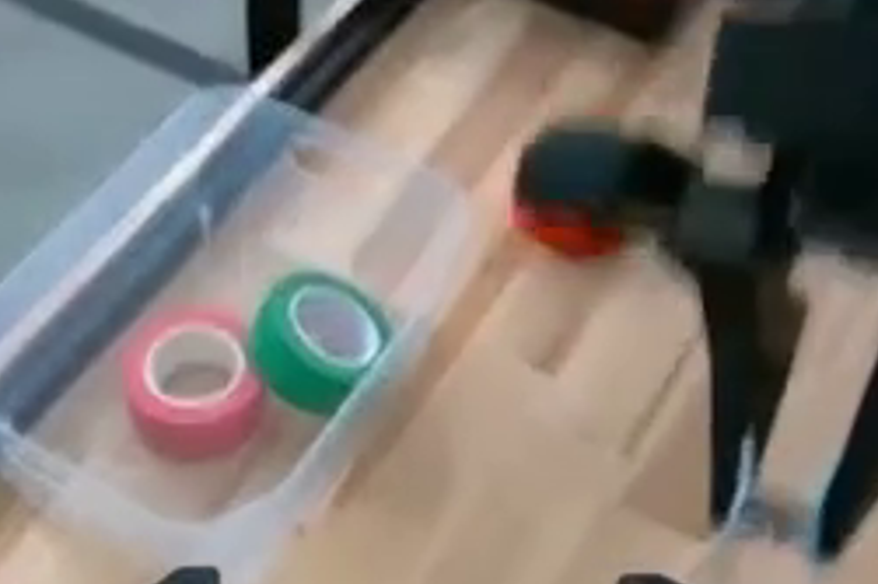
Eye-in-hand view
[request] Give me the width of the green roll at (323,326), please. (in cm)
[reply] 5.2 cm
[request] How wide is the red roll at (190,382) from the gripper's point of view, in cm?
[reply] 5.6 cm
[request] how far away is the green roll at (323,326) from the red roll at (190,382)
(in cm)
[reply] 6.4 cm
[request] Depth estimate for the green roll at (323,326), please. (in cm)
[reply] 48.4 cm
